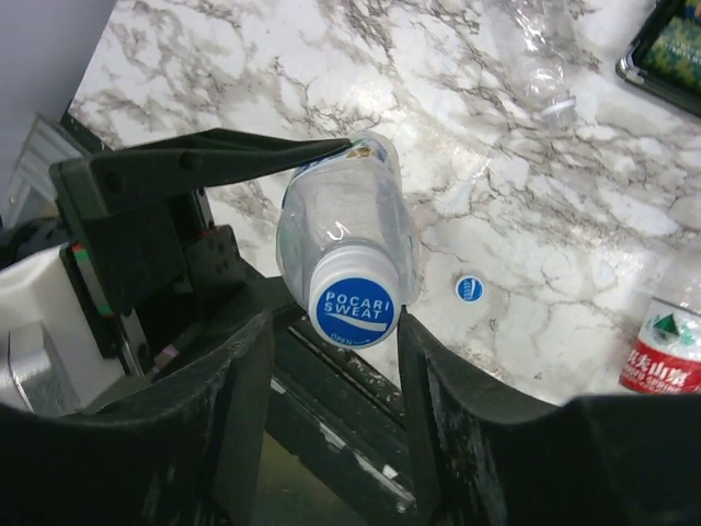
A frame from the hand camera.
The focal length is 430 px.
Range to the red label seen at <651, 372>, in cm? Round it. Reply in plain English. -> In camera coordinates, the red label seen at <651, 372> has a depth of 36 centimeters.
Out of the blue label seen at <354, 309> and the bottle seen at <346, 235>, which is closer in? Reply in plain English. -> The blue label seen at <354, 309> and the bottle seen at <346, 235> differ in depth, and the closer of them is the blue label.
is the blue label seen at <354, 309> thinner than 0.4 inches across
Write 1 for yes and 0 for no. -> 0
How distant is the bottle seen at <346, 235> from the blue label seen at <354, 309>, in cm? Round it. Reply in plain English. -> The distance of the blue label seen at <354, 309> from the bottle seen at <346, 235> is about 4 centimeters.
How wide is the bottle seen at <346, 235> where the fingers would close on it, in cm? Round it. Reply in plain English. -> From the image, the width of the bottle seen at <346, 235> is estimated at 6 centimeters.
